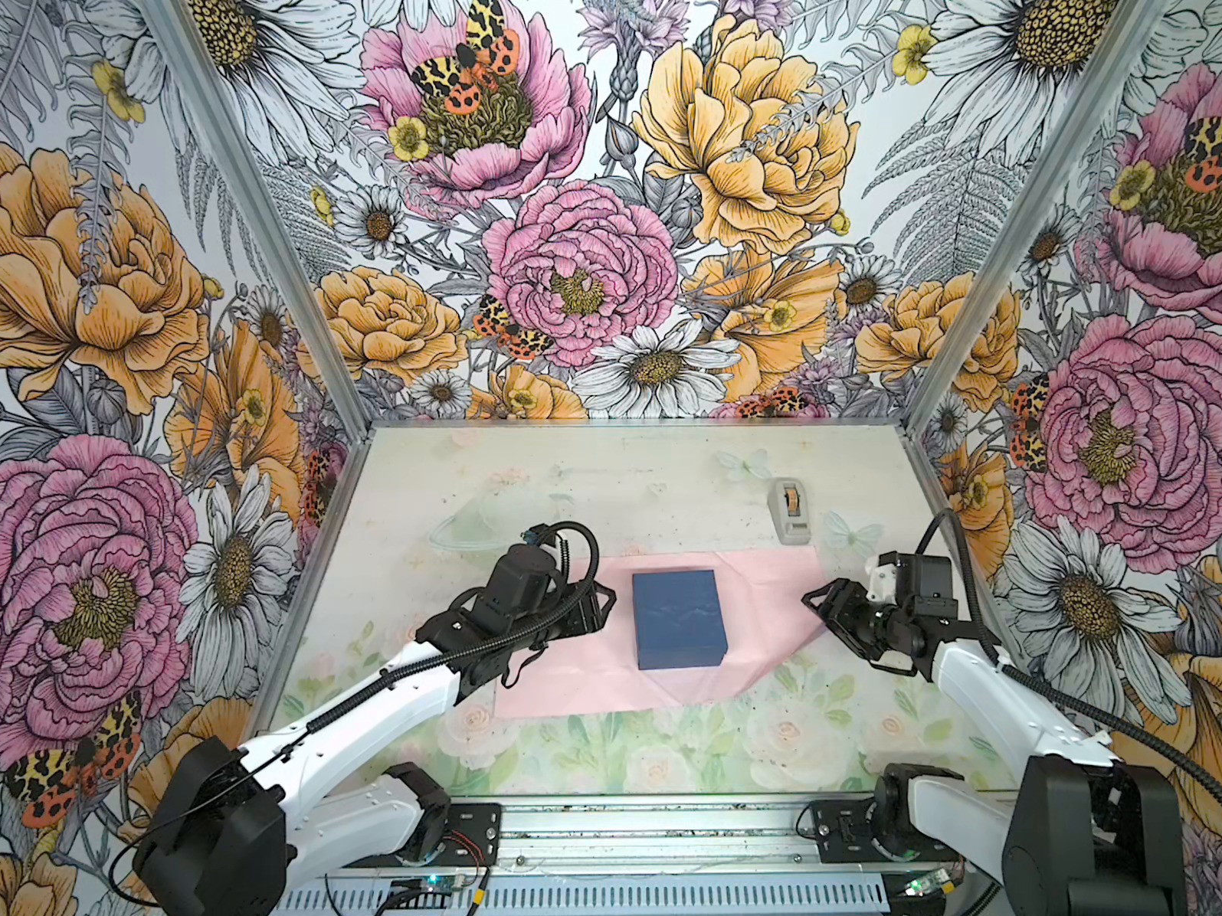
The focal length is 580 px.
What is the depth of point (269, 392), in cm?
96.8
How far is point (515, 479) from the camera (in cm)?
115.0
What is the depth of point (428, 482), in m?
1.15
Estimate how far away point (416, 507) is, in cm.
110.7
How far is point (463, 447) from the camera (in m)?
1.21
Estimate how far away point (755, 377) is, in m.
1.21
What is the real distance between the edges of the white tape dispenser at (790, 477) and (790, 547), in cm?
13.2
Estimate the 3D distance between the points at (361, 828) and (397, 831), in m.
0.07
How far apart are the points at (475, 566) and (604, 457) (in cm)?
34.7
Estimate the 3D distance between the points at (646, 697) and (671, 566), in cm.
23.0
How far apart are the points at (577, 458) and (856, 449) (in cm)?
59.2
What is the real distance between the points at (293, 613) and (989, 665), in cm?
102.6
